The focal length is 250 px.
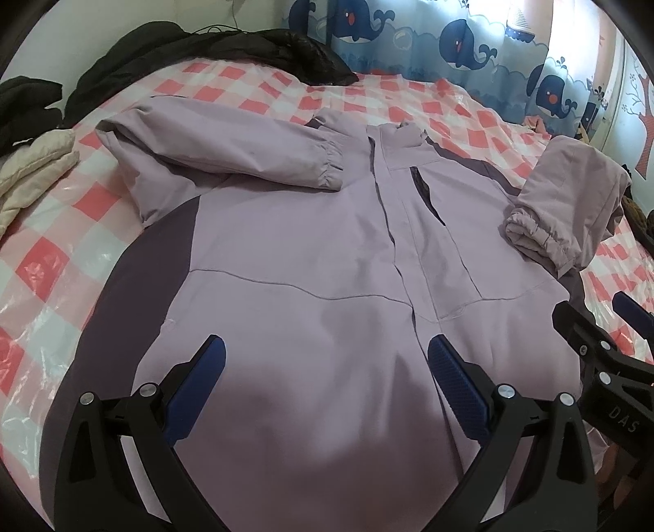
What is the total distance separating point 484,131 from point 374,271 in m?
0.615

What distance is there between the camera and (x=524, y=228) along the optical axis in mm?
225

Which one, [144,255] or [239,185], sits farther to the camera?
[239,185]

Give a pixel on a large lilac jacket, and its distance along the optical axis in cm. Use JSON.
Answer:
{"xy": [306, 254], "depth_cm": 20.5}

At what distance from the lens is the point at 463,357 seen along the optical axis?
0.148 m

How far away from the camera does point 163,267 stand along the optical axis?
0.592 feet

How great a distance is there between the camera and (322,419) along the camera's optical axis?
12.0 centimetres

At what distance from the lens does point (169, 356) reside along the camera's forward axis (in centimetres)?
13.4

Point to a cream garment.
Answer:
(28,172)

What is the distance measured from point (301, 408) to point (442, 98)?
80.5 cm

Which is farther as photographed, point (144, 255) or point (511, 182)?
point (511, 182)

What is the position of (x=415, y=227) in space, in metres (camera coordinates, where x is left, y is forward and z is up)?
(-0.093, 0.244, 0.040)

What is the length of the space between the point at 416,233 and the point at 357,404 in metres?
0.172

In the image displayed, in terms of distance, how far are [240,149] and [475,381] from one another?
28.6 cm

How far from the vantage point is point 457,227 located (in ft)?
0.821

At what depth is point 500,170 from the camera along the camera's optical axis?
16.18 inches

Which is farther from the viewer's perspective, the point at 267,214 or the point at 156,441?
the point at 267,214

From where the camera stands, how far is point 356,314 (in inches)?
6.53

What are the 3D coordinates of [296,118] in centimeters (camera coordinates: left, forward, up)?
(5.9, 45.7, 30.9)
